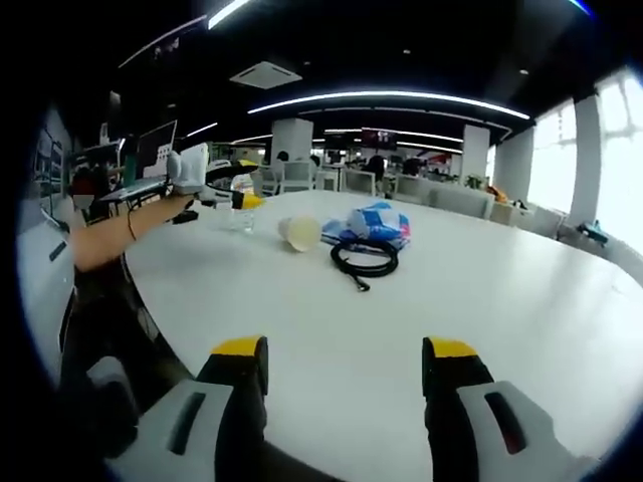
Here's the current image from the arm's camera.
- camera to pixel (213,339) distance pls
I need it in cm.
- Approximately 19.2 centimeters.
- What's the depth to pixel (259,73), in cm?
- Approximately 242.8 centimeters.
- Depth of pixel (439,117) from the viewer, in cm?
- Approximately 443.6 centimeters.
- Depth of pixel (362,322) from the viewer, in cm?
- Approximately 24.9 centimeters.
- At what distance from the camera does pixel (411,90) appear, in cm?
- Approximately 322.2 centimeters.
